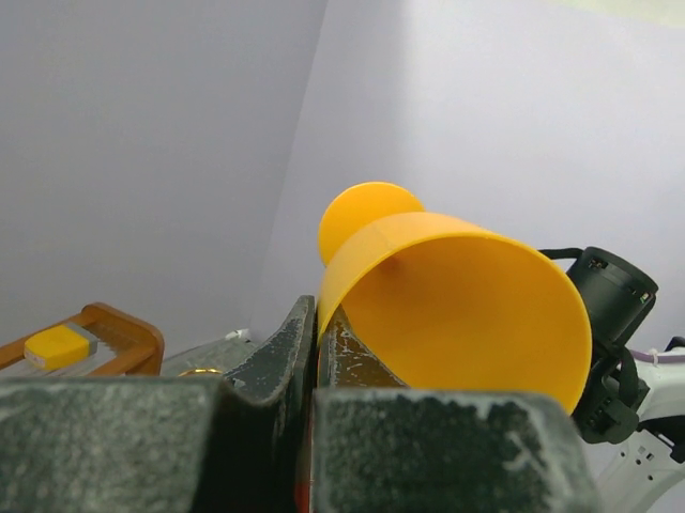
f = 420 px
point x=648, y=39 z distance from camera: 67.5 centimeters
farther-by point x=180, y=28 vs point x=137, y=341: 16.2 centimeters
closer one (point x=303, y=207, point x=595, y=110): Point x=595, y=110
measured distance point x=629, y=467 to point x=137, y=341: 60.2 centimeters
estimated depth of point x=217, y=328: 100.6 centimeters
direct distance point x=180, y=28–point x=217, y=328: 64.2 centimeters
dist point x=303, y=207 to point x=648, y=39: 70.9 centimeters
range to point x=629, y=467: 50.1 centimeters
